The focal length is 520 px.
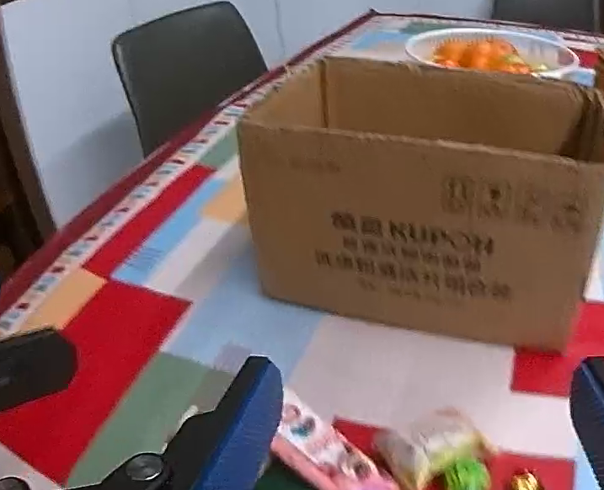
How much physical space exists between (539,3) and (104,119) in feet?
4.653

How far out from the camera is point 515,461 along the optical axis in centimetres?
26.5

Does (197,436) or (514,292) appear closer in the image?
(197,436)

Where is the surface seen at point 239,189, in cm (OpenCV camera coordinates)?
(-6.8, -5.8, 55.4)

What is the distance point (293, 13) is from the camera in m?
1.866

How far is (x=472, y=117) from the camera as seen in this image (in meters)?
0.390

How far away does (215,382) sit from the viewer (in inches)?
13.68

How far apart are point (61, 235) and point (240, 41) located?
73.6 centimetres

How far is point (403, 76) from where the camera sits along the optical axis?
0.395 metres

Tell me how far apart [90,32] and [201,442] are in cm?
119.3

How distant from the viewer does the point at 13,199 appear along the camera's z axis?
44.03 inches

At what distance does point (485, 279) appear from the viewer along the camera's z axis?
30.4 centimetres

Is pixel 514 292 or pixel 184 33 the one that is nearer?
pixel 514 292

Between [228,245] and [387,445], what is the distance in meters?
0.258

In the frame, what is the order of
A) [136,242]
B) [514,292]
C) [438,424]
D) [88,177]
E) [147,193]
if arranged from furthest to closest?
1. [88,177]
2. [147,193]
3. [136,242]
4. [514,292]
5. [438,424]

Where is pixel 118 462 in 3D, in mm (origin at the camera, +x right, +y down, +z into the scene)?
(-124, 137, 300)

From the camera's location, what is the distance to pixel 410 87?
15.69 inches

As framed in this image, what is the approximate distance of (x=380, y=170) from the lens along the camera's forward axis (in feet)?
0.954

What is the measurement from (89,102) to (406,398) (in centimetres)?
106.8

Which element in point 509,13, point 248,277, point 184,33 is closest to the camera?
point 248,277

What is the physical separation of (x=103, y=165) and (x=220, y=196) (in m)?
0.780

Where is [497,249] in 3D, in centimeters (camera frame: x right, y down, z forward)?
(11.3, 0.3, 28.8)

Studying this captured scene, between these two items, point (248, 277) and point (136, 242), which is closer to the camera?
point (248, 277)
